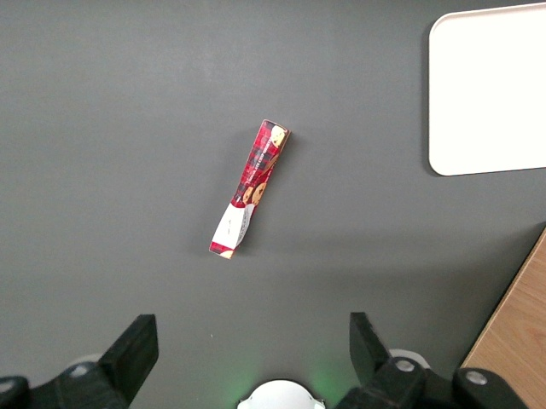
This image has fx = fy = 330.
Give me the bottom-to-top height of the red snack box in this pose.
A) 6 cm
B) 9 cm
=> B)
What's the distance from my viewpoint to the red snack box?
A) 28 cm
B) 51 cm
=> B)
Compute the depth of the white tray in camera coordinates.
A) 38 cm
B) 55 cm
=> B)
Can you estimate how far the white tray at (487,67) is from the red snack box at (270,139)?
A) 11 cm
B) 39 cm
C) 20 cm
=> B)
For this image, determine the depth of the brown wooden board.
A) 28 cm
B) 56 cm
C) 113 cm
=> B)
